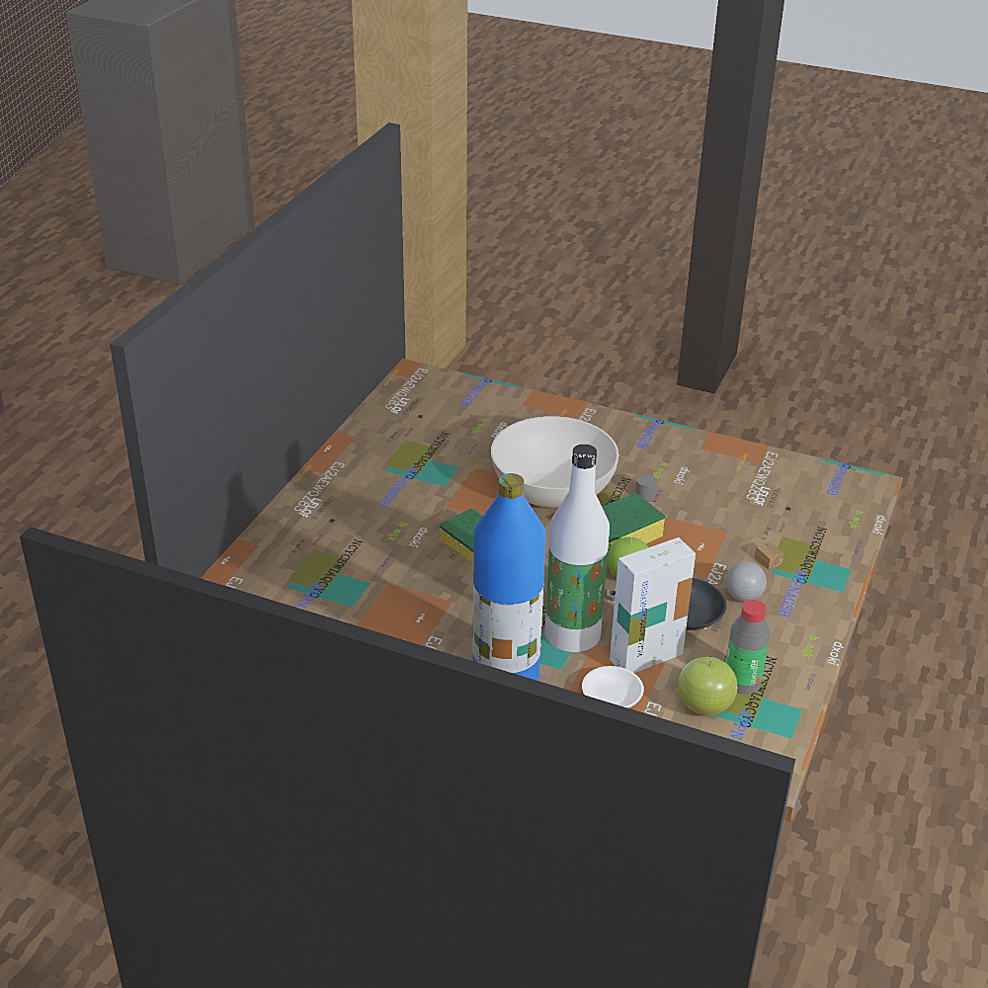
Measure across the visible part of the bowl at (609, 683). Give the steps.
Actual span ≈ 7.5 cm
Endpoints: (586, 676), (642, 693)
Apparent span = √((642 − 586)² + (693 − 676)²) = 59 px
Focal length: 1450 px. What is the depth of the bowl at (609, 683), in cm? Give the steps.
Distance from the camera = focal length × actual span ÷ apparent span = 1450 × 7.5 ÷ 59 = 184.3 cm
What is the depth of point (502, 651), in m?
1.82
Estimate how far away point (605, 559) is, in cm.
186.5
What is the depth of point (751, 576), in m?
1.99
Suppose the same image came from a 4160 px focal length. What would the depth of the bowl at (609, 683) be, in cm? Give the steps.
Distance from the camera = focal length × actual span ÷ apparent span = 4160 × 7.5 ÷ 59 = 528.8 cm
